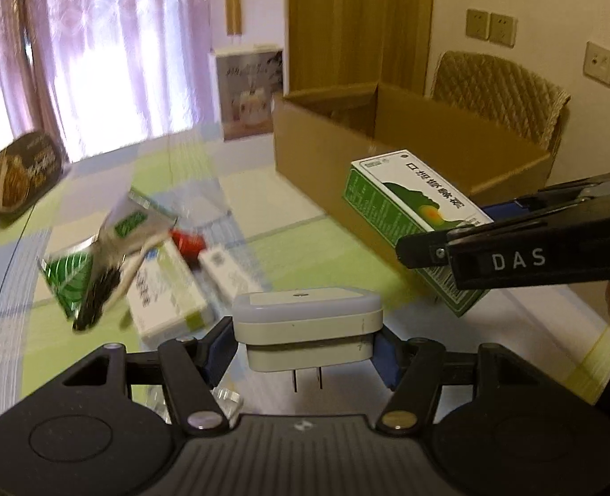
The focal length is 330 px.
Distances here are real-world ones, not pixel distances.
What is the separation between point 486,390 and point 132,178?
23.45 inches

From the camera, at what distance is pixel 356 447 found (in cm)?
5.3

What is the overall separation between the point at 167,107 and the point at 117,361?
152.5 centimetres

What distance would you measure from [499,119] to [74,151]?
62.15 inches

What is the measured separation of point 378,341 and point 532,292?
11.85 inches

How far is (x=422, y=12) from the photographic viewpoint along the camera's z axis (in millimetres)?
750

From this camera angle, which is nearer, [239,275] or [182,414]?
[182,414]

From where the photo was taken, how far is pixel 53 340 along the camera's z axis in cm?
26.4

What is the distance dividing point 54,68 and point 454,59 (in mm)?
1463

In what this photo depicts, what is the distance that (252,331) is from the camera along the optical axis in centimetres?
12.5

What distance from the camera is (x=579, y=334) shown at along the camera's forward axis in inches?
10.44

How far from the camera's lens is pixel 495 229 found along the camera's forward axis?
12.6cm

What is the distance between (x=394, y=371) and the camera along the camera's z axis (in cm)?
10.9

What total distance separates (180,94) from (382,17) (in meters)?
0.956

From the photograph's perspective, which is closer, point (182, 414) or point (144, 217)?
point (182, 414)

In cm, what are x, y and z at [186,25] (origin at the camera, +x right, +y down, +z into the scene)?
(-51.7, -96.7, 115.1)

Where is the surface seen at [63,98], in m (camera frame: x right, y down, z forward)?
(-1.008, -0.623, 1.016)

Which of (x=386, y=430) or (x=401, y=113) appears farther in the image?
(x=401, y=113)

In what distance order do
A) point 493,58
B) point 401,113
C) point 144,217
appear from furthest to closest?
point 493,58, point 401,113, point 144,217

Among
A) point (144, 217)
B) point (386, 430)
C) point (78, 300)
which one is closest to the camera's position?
point (386, 430)

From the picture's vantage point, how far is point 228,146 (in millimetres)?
612

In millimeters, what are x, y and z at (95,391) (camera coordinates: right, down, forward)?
(-49, 33, 61)

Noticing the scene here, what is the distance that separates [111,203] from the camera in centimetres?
46.2
